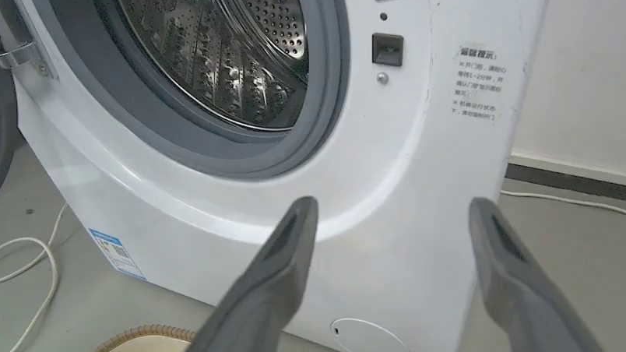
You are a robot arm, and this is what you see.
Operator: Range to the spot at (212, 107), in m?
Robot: 0.539 m
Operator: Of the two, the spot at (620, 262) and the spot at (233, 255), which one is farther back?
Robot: The spot at (620, 262)
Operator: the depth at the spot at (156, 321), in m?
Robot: 0.686 m
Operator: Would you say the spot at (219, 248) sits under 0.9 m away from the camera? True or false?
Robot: True
